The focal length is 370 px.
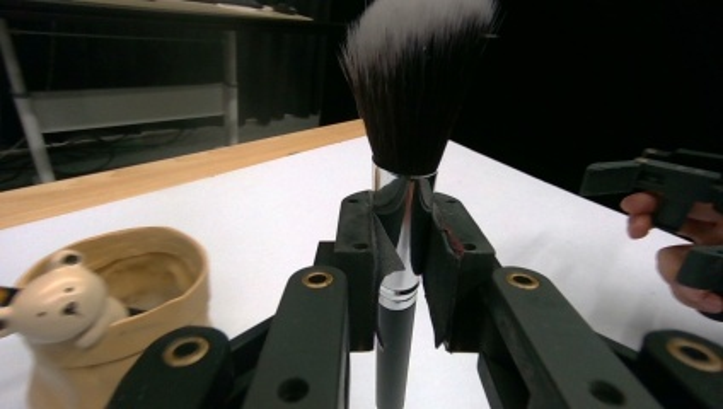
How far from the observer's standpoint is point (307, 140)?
584 millimetres

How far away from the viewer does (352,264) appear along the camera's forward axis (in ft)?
0.250

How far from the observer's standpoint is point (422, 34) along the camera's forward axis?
0.070m

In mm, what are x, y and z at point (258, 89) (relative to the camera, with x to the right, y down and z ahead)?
(-632, -705, 2247)

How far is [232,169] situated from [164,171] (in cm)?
7.7

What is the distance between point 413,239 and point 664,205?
27.3 centimetres

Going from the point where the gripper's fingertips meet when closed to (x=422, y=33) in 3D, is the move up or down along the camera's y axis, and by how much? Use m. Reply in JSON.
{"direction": "up", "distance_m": 0.040}

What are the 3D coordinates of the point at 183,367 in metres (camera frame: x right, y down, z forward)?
(-0.025, 0.023, 0.052)

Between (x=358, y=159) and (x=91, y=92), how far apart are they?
1.359m

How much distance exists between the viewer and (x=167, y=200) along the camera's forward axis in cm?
35.9

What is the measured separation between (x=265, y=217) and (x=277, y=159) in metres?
0.132

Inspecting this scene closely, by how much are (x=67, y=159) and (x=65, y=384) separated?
1923mm

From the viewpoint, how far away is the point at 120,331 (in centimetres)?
15.2

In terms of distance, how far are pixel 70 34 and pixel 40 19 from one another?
0.080 metres

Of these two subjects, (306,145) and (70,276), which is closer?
(70,276)

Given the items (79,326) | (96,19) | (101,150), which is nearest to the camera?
(79,326)

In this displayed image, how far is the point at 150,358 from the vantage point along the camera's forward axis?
5.3 cm

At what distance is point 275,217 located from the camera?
367 mm

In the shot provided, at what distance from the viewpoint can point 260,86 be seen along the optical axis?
7.370 feet

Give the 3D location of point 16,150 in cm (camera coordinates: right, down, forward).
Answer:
(-139.5, -22.0, 148.3)

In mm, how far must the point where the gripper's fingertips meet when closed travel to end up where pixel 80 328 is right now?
122

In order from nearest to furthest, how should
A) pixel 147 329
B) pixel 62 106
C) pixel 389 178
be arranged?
pixel 389 178 → pixel 147 329 → pixel 62 106

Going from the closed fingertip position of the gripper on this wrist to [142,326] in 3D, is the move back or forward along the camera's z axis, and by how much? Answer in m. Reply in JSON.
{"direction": "forward", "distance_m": 0.045}

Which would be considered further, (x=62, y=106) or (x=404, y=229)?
(x=62, y=106)

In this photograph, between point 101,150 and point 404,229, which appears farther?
point 101,150

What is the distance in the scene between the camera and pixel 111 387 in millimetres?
163

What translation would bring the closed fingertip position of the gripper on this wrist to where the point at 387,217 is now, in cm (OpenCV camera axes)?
(-0.3, -0.5, -2.3)
